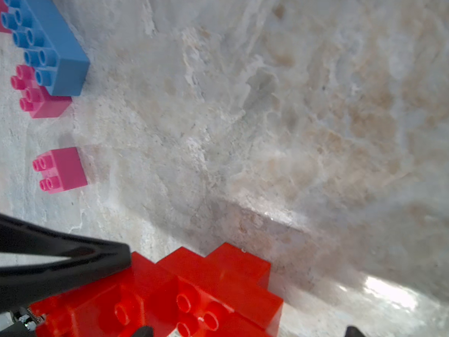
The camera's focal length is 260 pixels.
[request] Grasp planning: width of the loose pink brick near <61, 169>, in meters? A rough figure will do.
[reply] 0.03 meters
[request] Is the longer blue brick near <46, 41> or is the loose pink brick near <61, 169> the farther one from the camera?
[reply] the loose pink brick
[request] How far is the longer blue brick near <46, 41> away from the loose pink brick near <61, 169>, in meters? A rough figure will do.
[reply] 0.09 meters
